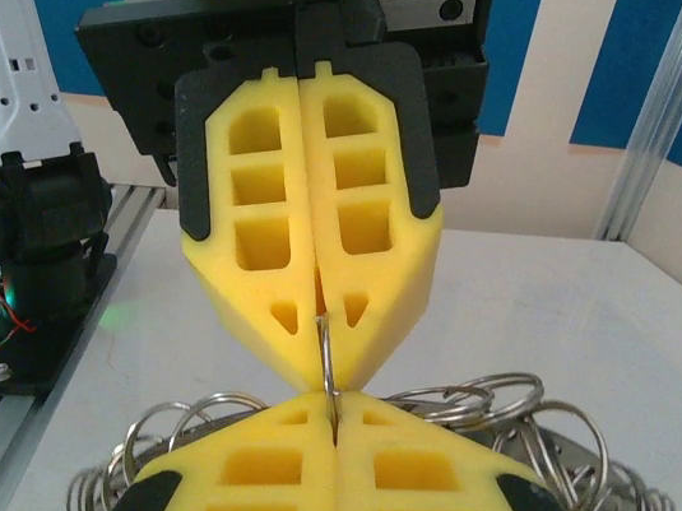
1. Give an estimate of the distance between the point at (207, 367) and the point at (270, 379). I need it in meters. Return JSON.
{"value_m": 0.053}
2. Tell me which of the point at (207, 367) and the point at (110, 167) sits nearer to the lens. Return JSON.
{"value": "point at (207, 367)"}
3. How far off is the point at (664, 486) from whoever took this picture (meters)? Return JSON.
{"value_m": 0.371}
